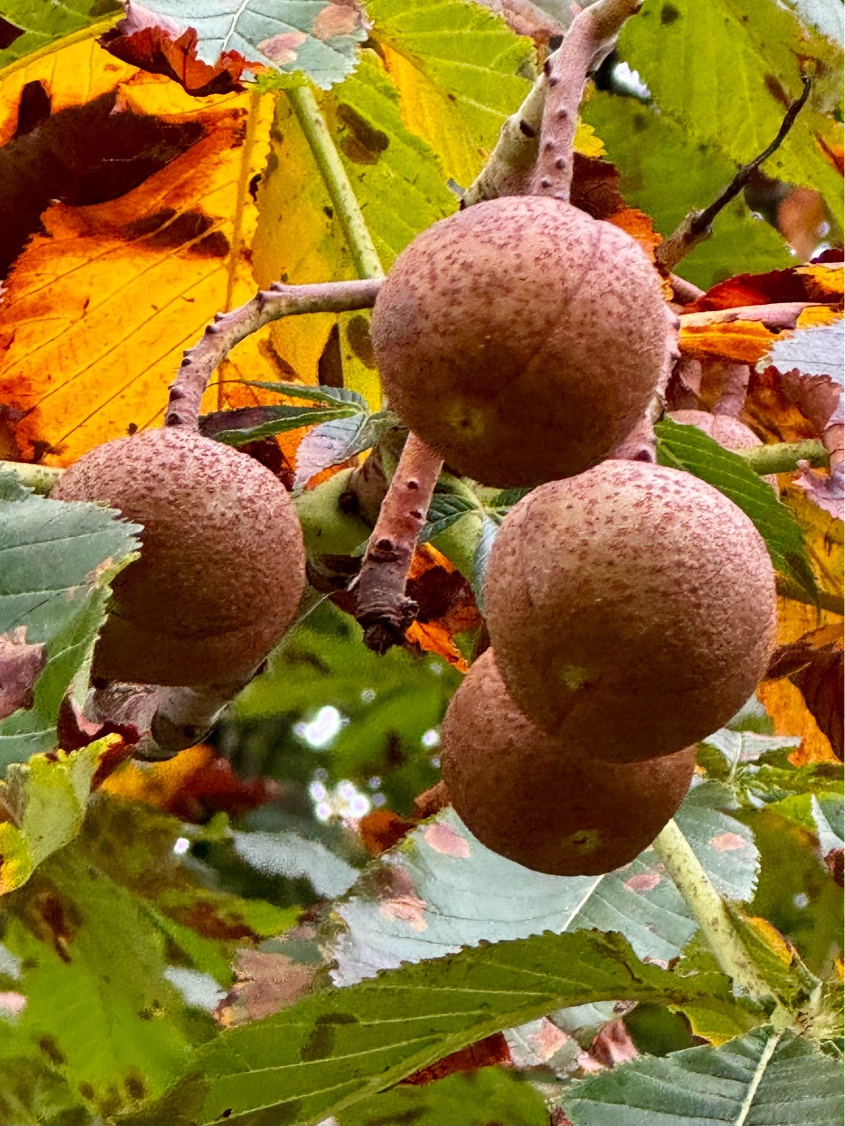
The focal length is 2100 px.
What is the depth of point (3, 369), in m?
0.484
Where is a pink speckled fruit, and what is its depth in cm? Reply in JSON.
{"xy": [631, 607], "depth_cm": 31.1}
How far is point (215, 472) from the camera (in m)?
0.337
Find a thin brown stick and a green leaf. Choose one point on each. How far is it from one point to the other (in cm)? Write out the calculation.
Thin brown stick: pixel (396, 548), depth ≈ 35.2 cm
Green leaf: pixel (518, 899), depth ≈ 42.3 cm
Offset across the image ≈ 7.4 cm
Depth offset = 42.3 - 35.2 = 7.1 cm
Total distance = sqrt(offset across the image^2 + depth offset^2) = sqrt(7.4^2 + 7.1^2) = 10.3 cm
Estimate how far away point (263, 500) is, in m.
0.340
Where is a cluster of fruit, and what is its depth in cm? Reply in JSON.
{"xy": [560, 567], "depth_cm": 31.4}
